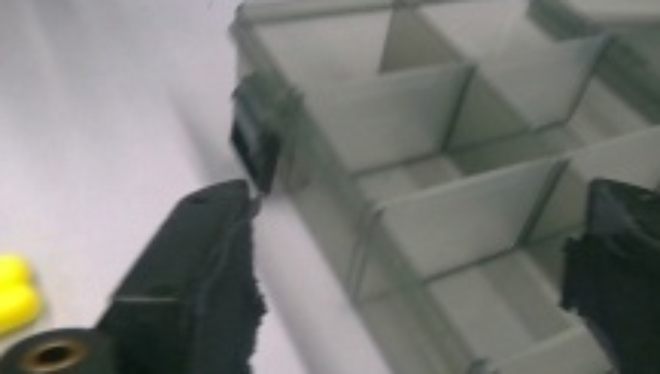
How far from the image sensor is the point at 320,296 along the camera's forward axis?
19.6 cm

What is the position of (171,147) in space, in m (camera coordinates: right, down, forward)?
(-0.055, -0.014, 0.233)

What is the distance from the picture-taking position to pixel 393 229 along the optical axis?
0.568 ft

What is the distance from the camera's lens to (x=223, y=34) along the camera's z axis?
0.937 feet

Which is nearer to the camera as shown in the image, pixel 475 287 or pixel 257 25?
pixel 475 287

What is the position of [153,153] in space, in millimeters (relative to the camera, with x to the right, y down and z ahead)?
(-60, -11, 229)

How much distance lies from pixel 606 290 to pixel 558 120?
190 mm

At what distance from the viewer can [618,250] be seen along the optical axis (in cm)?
8.5

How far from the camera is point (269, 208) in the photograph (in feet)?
0.717

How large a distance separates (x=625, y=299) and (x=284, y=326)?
0.387 feet

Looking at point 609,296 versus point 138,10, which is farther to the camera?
point 138,10

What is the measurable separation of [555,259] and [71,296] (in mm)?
144

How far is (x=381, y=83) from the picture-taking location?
206mm

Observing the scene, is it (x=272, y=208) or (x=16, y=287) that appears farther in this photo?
(x=272, y=208)

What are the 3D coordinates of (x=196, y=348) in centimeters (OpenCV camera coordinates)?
(-1.4, 1.6, 6.8)

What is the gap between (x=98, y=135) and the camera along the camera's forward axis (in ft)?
0.763

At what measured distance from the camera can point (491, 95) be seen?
0.693 ft

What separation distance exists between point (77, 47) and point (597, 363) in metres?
0.221

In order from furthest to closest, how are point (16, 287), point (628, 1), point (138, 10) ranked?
1. point (628, 1)
2. point (138, 10)
3. point (16, 287)

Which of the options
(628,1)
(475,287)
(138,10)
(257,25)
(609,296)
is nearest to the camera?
(609,296)

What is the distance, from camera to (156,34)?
11.05 inches

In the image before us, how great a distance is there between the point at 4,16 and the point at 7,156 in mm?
86

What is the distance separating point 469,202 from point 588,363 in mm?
52
